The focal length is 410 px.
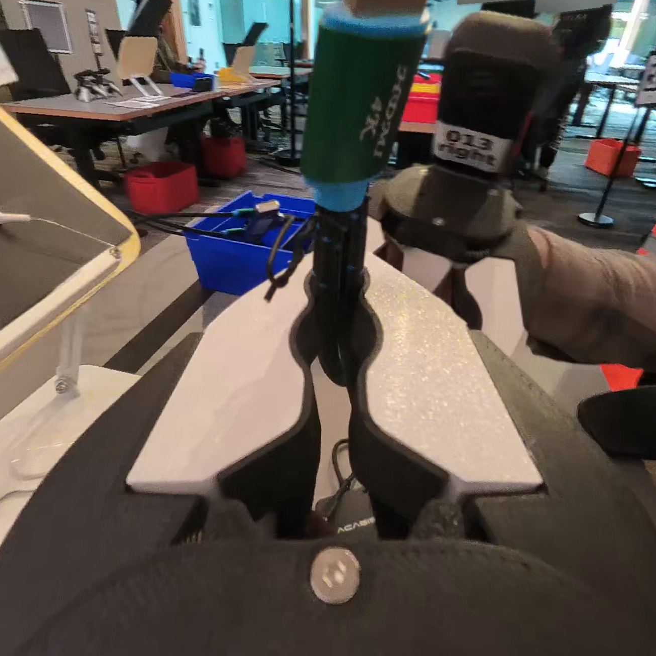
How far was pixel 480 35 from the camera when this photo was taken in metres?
0.155

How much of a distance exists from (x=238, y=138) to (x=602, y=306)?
3687 millimetres

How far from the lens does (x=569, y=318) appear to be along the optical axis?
32.1 cm

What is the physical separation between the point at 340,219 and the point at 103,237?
39.4 centimetres

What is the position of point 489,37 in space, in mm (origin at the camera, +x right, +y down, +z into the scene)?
(67, -120, 154)

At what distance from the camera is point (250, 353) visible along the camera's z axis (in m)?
0.089

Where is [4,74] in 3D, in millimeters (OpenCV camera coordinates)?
(-1110, -887, 1361)

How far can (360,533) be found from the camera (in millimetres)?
350

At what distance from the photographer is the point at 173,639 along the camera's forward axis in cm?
4.8

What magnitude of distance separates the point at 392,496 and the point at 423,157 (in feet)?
6.622

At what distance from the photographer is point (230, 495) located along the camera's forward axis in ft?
0.217

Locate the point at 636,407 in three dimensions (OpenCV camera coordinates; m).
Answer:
(0.337, 0.083, 0.440)

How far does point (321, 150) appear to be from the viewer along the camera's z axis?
73 mm

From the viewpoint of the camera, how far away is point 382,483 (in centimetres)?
7.4

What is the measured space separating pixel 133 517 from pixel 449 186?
0.217 metres

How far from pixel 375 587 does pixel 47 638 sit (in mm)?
36

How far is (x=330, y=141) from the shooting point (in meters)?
0.071
